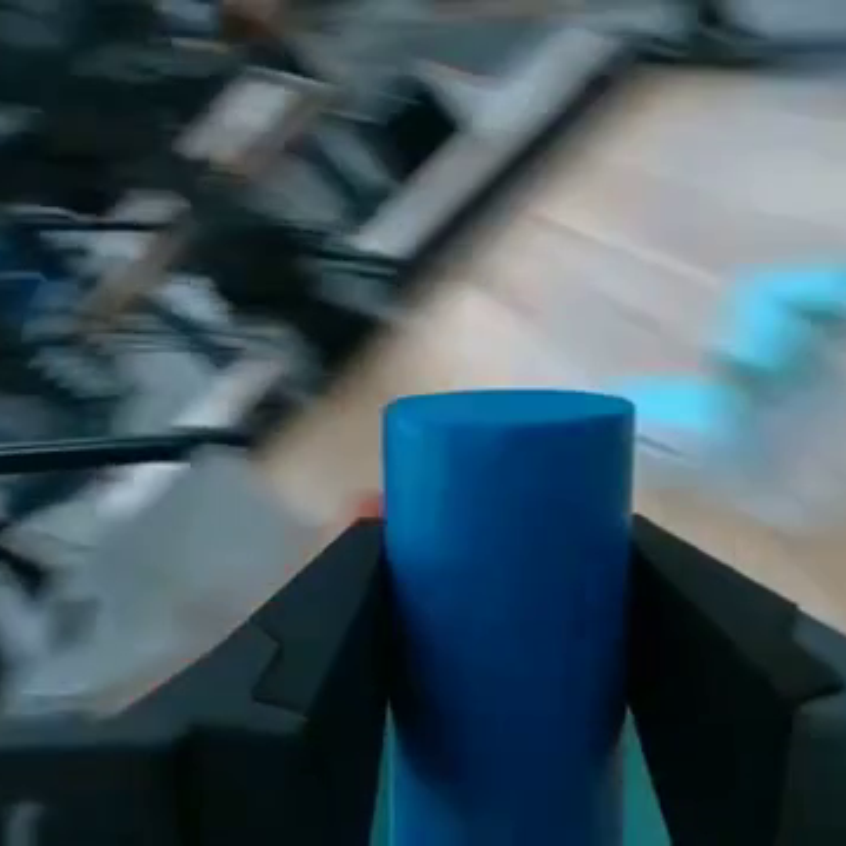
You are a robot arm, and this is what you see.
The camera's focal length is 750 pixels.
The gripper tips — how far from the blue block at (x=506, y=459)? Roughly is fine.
3 centimetres.
